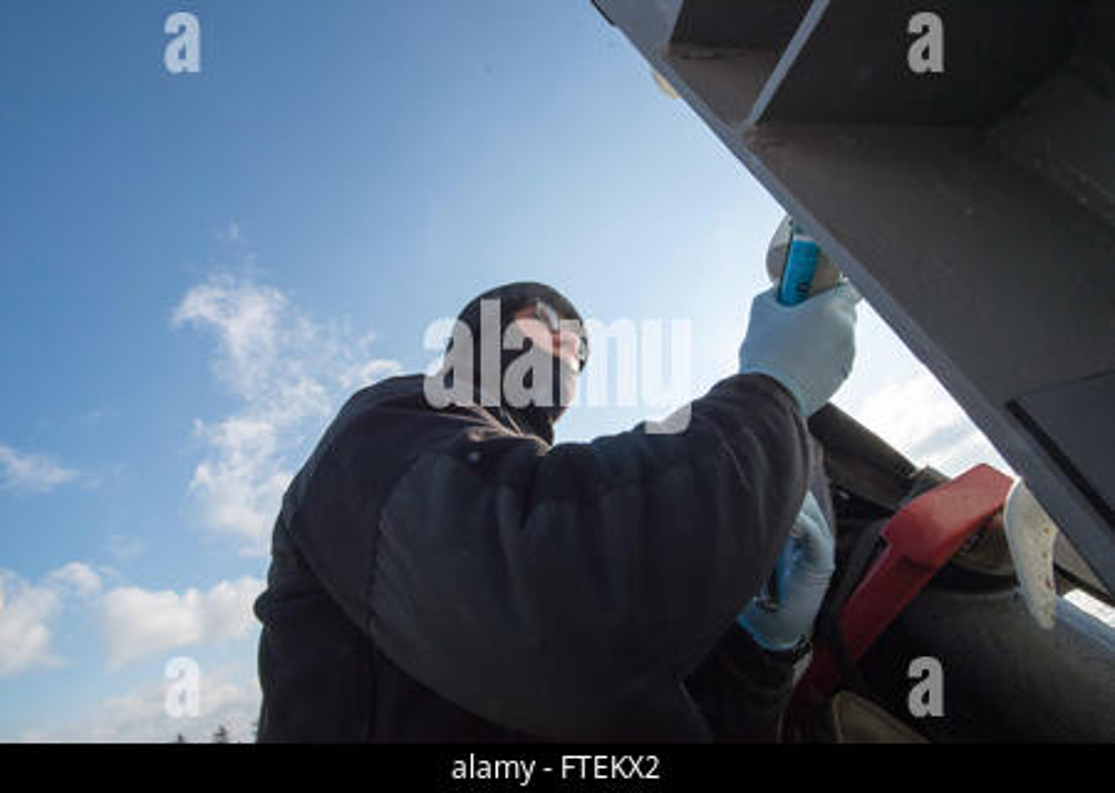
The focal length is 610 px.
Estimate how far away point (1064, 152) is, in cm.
45.8
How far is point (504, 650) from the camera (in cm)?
52.4
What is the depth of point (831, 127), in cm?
47.9
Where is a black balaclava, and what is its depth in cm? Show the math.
Pixel: (506, 358)
Endpoints: (501, 286), (543, 439)
Size in the image = sqrt((543 - 501)^2 + (439 - 286)^2) = 159 px
True size: about 29.0 cm
Distance from the camera = focal length * true size / size in the image = 610 * 29.0 / 159 = 111.3 cm
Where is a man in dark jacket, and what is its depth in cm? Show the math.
Pixel: (553, 546)
Endpoints: (266, 630), (821, 472)
Size in the image = sqrt((821 - 266)^2 + (630 - 472)^2) = 577 px
True size: about 55.8 cm
Distance from the camera = focal length * true size / size in the image = 610 * 55.8 / 577 = 59.0 cm
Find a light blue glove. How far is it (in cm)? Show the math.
Pixel: (796, 583)
Endpoints: (769, 648), (816, 499)
Size in the image = sqrt((816 - 769)^2 + (648 - 499)^2) = 156 px
True size: about 20.7 cm
Distance from the camera = focal length * true size / size in the image = 610 * 20.7 / 156 = 80.9 cm
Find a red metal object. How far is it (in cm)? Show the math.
Pixel: (908, 566)
Endpoints: (796, 705), (989, 467)
Size in the image = sqrt((989 - 796)^2 + (705 - 467)^2) = 306 px
True size: about 38.7 cm
Distance from the camera = focal length * true size / size in the image = 610 * 38.7 / 306 = 77.1 cm
